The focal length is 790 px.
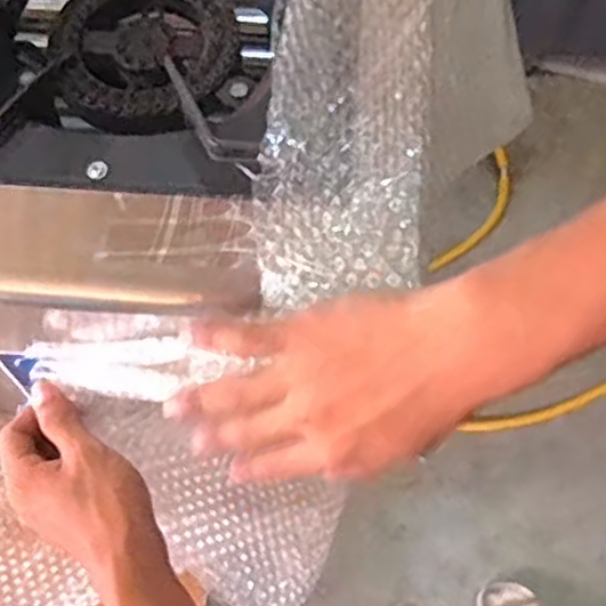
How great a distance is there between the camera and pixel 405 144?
0.487 m

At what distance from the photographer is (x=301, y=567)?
0.589 meters

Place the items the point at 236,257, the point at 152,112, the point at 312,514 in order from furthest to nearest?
the point at 312,514 → the point at 152,112 → the point at 236,257

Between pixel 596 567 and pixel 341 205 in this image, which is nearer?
pixel 341 205

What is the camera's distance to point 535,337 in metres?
0.349

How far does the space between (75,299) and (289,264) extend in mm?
124

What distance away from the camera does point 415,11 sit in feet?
1.746

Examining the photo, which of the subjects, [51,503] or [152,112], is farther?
[152,112]

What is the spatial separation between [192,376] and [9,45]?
268 millimetres

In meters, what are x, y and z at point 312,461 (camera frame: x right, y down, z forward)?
(0.004, 0.083, 0.409)

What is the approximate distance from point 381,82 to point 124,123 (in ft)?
0.570

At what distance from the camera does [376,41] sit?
52.5 centimetres

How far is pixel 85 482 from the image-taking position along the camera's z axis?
18.05 inches

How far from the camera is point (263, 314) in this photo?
42.7 centimetres

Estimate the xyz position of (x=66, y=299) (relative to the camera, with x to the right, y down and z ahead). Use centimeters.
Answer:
(-13.6, -0.2, 45.1)

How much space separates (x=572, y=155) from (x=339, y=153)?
161.6 cm

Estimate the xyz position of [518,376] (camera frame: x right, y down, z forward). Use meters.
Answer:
(0.095, 0.033, 0.355)

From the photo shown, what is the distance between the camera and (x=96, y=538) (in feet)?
1.453

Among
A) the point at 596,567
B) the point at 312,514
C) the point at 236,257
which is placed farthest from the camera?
the point at 596,567

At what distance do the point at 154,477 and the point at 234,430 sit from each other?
168 millimetres

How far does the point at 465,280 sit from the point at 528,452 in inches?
49.43

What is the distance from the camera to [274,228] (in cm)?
46.0
